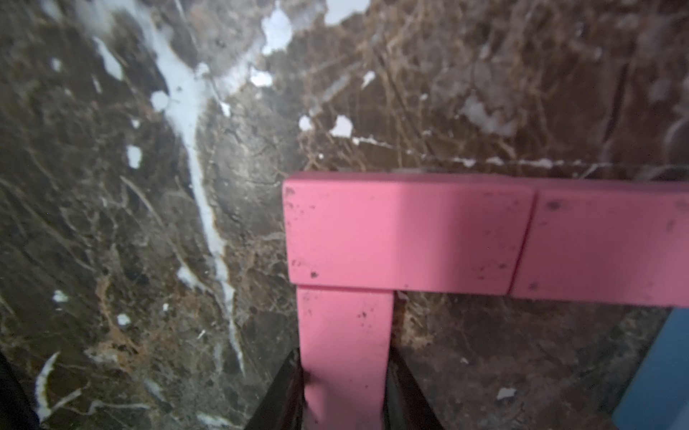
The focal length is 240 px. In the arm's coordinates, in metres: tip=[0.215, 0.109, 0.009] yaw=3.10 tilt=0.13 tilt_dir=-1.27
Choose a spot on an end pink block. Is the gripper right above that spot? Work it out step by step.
End pink block: at (606, 249)
Where the gripper would land: (342, 358)
Gap right in the image ≈ 0.066 m
Gap up in the image ≈ 0.054 m
Image right, in the arm's axes = (cos(yaw), sin(yaw)) = (cos(3.10), sin(3.10)) = (-0.999, 0.042)
Image up, in the arm's axes = (-sin(yaw), cos(yaw)) = (-0.042, -0.999)
Move = gap right · image right + gap up · image up = 0.066 · (-0.999, 0.042) + 0.054 · (-0.042, -0.999) = (-0.068, -0.051) m
Goal = tip + move = (0.215, 0.109) + (-0.068, -0.051) = (0.147, 0.058) m
Distance to move = √((-0.068)² + (-0.051)²) = 0.085 m
Lined up (within 0.02 m)? 0.085 ≥ 0.02, so no
